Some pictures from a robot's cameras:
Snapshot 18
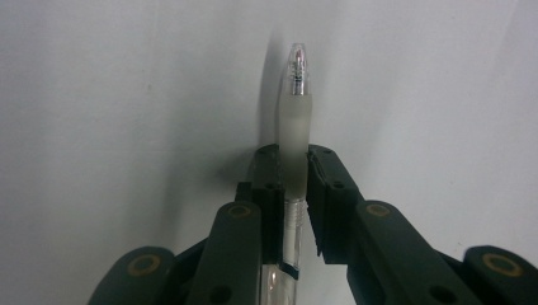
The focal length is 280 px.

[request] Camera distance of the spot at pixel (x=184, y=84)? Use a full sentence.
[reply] The spot at pixel (x=184, y=84) has a depth from the camera of 3.5 inches.
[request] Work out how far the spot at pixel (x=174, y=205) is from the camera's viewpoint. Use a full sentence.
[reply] Relative to the camera, the spot at pixel (x=174, y=205) sits at a depth of 4.0 inches.
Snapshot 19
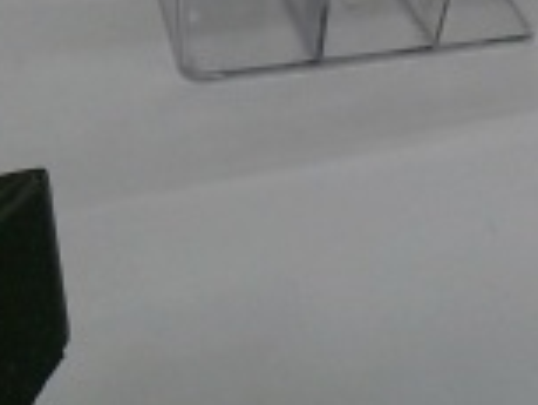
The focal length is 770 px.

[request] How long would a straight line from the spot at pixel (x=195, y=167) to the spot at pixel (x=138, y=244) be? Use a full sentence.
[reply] From the spot at pixel (x=195, y=167) to the spot at pixel (x=138, y=244) it is 1.2 inches.
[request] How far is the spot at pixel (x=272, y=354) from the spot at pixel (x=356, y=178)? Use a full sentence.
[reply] The distance separating the spot at pixel (x=272, y=354) and the spot at pixel (x=356, y=178) is roughly 2.4 inches.
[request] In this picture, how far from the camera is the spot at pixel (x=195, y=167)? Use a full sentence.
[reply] The range from the camera to the spot at pixel (x=195, y=167) is 8.7 inches.
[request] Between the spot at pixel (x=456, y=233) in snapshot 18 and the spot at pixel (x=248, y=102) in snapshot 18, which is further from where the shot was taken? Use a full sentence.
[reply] Of the spot at pixel (x=248, y=102) in snapshot 18 and the spot at pixel (x=456, y=233) in snapshot 18, the one with the larger depth is the spot at pixel (x=456, y=233) in snapshot 18.
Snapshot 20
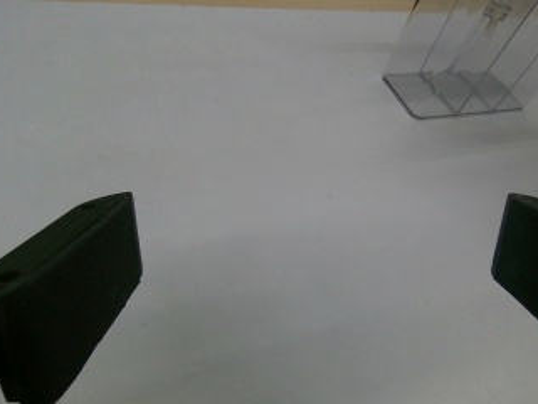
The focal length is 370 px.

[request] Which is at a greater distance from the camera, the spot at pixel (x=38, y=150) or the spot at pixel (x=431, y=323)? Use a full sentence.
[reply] Comparing the spot at pixel (x=38, y=150) with the spot at pixel (x=431, y=323), the object at greater depth is the spot at pixel (x=38, y=150).
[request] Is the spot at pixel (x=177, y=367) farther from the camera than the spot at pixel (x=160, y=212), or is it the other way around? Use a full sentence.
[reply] Between the spot at pixel (x=177, y=367) and the spot at pixel (x=160, y=212), the more distant from the lens is the spot at pixel (x=160, y=212).
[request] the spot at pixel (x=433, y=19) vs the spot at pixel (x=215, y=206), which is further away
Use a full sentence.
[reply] Of the spot at pixel (x=433, y=19) and the spot at pixel (x=215, y=206), the more remote from the camera is the spot at pixel (x=433, y=19).
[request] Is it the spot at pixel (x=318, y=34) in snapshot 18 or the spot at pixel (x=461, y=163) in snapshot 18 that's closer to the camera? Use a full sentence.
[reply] Of the spot at pixel (x=318, y=34) in snapshot 18 and the spot at pixel (x=461, y=163) in snapshot 18, nearest the camera position is the spot at pixel (x=318, y=34) in snapshot 18.
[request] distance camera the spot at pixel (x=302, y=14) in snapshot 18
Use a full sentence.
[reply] The depth of the spot at pixel (x=302, y=14) in snapshot 18 is 3.8 inches.
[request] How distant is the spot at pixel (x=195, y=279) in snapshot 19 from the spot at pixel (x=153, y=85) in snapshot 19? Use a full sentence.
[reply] The distance separating the spot at pixel (x=153, y=85) in snapshot 19 and the spot at pixel (x=195, y=279) in snapshot 19 is roughly 2.9 inches.
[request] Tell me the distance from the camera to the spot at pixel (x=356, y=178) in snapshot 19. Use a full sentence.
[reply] Looking through the camera, the spot at pixel (x=356, y=178) in snapshot 19 is about 8.6 inches away.
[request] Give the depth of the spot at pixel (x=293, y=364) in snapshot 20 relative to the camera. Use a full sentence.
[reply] Measured from the camera, the spot at pixel (x=293, y=364) in snapshot 20 is 6.4 inches away.
